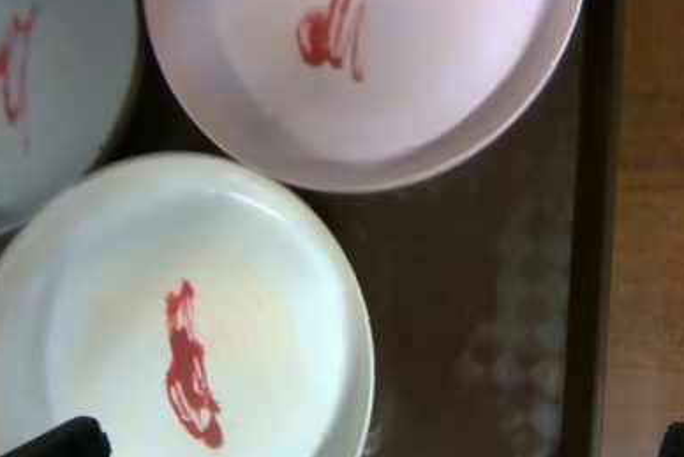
Compute the distance along the gripper's forward axis from the finger tips to the dark brown tray seen at (499, 306). Report lengths in millimeters. Return JSON.
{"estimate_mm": 135}
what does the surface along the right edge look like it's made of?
Wood
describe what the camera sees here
Three pale round dishes with red marks inside sit on a dark brown tray, with a brown wood surface to the right and dark gripper tips at the bottom corners.
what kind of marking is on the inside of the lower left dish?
A red streaky smear
Is the arm lined up on the dark brown tray seen at (499, 306), give or take 50 mm? Return JSON.
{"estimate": false}
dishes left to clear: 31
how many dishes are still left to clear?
31 dishes
